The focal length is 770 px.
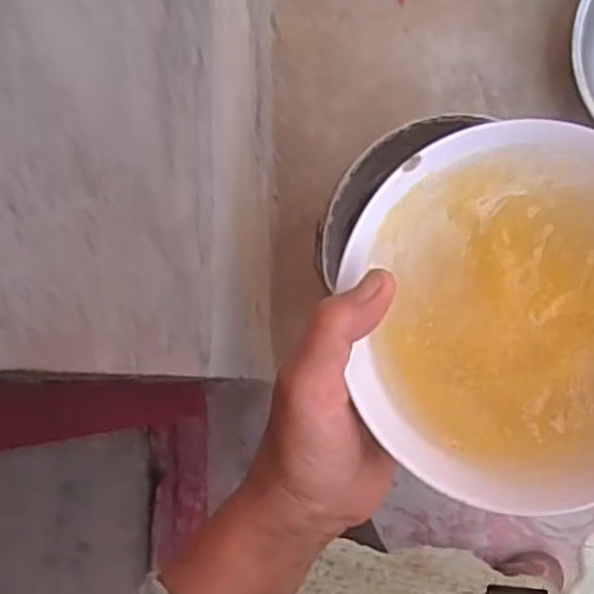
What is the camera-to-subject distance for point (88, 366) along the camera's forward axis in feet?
1.69

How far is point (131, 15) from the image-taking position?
611 mm

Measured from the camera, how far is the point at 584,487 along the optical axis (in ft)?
0.96

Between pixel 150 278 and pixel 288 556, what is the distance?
0.37 metres

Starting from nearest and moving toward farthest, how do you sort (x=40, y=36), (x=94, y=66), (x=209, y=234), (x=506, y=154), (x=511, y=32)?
(x=506, y=154)
(x=40, y=36)
(x=94, y=66)
(x=209, y=234)
(x=511, y=32)

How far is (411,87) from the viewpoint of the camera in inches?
48.16

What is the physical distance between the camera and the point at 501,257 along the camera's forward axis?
0.32 m

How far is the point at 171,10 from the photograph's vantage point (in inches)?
28.27

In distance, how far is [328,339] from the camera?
0.960ft

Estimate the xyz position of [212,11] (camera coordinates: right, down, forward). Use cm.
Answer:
(-9.0, -31.1, 86.6)

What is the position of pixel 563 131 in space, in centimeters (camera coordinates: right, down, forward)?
(10.9, -6.7, 30.7)

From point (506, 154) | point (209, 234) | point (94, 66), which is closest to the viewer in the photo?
point (506, 154)

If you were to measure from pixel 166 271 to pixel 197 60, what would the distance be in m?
0.25

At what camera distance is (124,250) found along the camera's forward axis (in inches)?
23.19

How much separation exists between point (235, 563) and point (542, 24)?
3.726 feet

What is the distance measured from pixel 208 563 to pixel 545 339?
170mm

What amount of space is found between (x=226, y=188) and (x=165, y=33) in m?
0.24

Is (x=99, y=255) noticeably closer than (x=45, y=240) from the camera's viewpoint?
No

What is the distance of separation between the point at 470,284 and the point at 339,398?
0.08 m

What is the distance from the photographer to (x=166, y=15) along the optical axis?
2.301ft

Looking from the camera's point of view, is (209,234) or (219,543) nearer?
(219,543)

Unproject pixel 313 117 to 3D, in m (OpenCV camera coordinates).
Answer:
(0.027, -0.281, 1.219)

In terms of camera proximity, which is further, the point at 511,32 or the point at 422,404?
the point at 511,32
